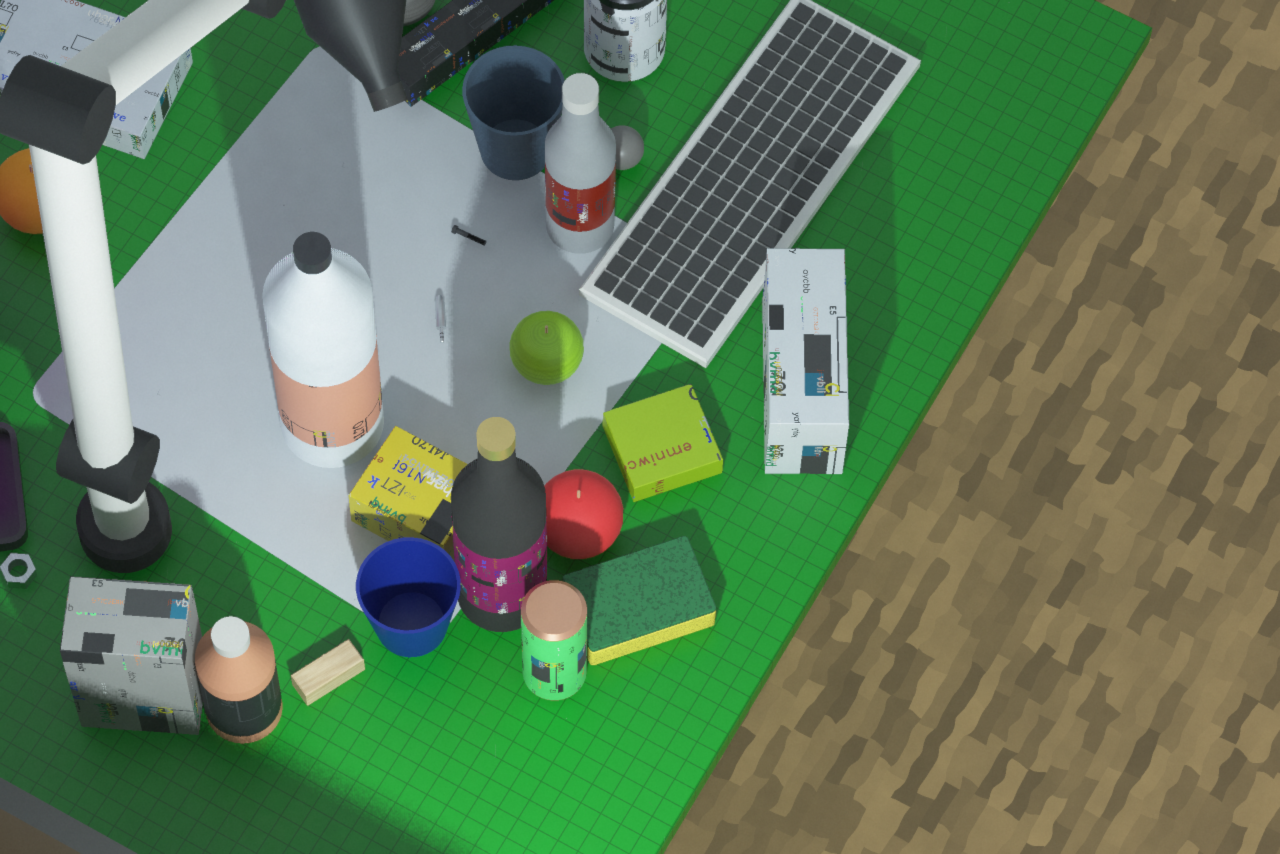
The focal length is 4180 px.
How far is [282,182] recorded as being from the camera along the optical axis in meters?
3.660

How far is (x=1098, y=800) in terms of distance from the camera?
13.952 feet

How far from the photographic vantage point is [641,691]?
11.339ft

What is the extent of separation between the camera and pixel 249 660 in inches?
130.83

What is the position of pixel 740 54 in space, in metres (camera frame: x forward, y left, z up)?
(3.724, -0.090, 0.332)

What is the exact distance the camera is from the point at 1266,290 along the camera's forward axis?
451.1cm

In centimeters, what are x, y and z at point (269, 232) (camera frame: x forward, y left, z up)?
(363.8, 32.3, 16.9)

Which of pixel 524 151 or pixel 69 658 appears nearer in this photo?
pixel 69 658

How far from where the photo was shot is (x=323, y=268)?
10.774 feet

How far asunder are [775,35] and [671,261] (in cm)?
24.5

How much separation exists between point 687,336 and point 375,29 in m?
0.399

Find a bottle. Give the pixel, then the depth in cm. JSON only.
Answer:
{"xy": [238, 680], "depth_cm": 332.7}

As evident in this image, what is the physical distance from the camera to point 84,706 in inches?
133.59

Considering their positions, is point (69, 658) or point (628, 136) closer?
point (69, 658)

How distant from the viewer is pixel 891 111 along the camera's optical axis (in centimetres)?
370.1

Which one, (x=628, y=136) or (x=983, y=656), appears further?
(x=983, y=656)

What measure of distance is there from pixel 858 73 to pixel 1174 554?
88.9cm

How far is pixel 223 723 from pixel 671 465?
437 millimetres
